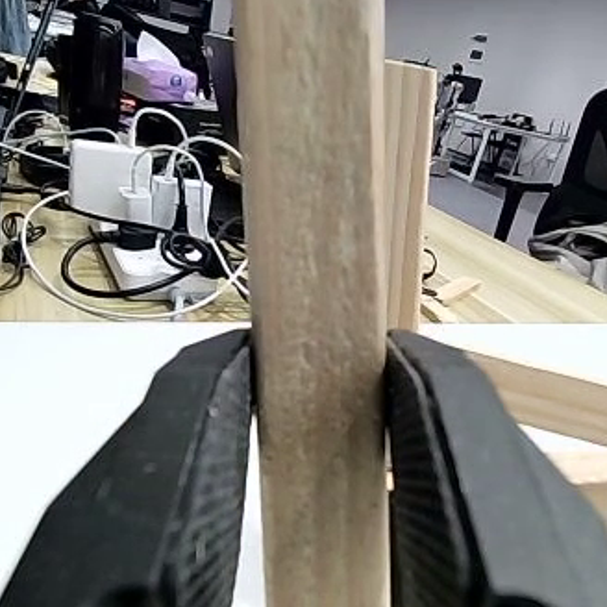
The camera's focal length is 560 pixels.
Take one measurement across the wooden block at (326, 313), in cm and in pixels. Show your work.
Physical size ≈ 2.1 cm
Edge pixels: (255, 314), (386, 313)
Size in pixels = √((386 - 255)² + (314 - 313)²) = 131 px
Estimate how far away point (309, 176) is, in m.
0.09
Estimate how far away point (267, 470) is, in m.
0.09
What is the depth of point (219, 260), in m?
0.50
